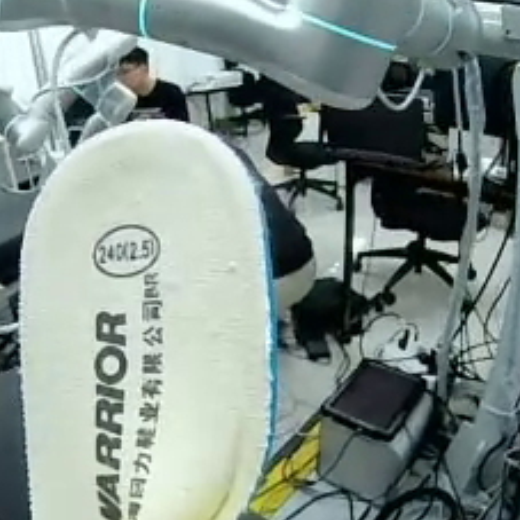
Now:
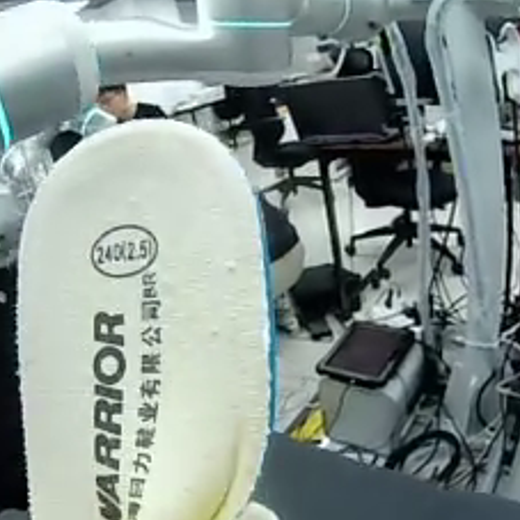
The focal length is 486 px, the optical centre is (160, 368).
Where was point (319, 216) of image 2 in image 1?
[327, 226]
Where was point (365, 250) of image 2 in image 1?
[372, 270]
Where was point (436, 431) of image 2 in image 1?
[433, 488]
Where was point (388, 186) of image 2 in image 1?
[408, 210]
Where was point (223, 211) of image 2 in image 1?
moved
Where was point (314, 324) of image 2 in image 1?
[313, 343]
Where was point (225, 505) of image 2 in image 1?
moved
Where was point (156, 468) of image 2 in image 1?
moved
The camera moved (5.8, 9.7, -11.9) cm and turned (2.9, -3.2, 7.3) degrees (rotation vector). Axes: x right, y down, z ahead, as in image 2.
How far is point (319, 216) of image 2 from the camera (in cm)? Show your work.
Same point in image 1: (327, 226)
Lens distortion: too large to triangulate
Depth ≈ 315.3 cm
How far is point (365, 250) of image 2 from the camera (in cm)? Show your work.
Same point in image 1: (372, 270)
Lens distortion: too large to triangulate
Depth ≈ 248.5 cm
